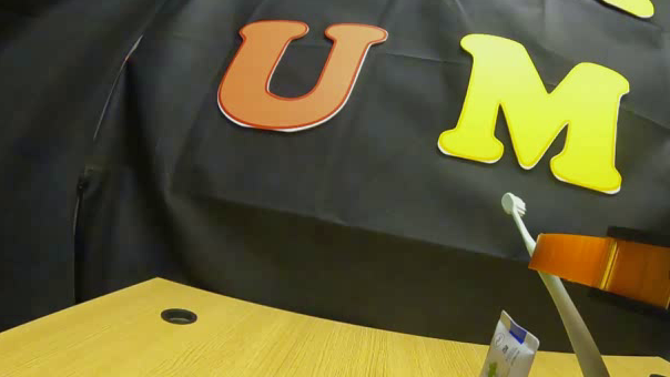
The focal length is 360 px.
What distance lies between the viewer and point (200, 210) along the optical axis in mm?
596

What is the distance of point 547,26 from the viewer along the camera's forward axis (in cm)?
56.1

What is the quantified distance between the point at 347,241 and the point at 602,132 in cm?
50.8

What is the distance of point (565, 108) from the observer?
52.4cm

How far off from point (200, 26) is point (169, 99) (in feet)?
0.620

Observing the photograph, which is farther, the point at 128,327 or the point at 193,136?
the point at 193,136

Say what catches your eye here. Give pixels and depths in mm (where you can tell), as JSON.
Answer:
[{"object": "desk", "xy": [155, 375], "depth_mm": 276}, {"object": "toothbrush", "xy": [560, 297]}, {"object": "toothpaste", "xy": [506, 365], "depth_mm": 141}]

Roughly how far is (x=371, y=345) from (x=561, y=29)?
761mm

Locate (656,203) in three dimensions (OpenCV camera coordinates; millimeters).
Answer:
(583, -6, 461)

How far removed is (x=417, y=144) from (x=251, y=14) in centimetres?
48.6

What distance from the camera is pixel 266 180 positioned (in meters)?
0.586

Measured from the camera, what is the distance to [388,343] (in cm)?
46.6

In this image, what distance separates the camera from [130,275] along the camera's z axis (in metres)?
0.597

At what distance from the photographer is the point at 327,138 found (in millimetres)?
587

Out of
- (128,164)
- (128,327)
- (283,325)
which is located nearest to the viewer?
(128,327)

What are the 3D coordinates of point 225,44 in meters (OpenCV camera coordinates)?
(-0.236, -0.339, 0.653)

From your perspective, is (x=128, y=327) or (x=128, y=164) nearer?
(x=128, y=327)

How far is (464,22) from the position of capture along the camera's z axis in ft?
1.948
